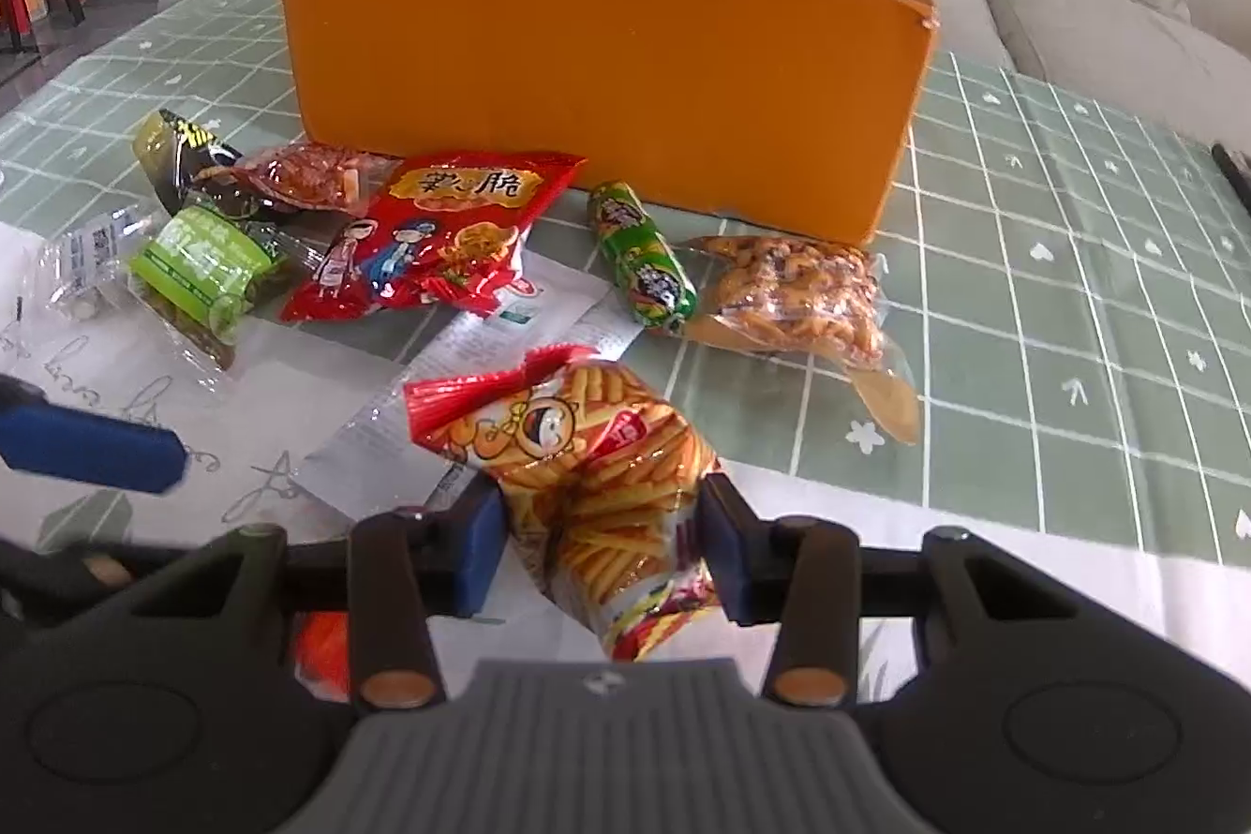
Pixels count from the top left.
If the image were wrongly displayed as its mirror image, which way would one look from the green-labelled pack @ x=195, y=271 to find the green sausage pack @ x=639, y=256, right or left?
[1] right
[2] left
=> [2]
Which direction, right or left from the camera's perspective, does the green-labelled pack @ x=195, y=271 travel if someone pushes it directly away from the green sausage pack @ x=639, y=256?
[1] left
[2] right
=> [1]
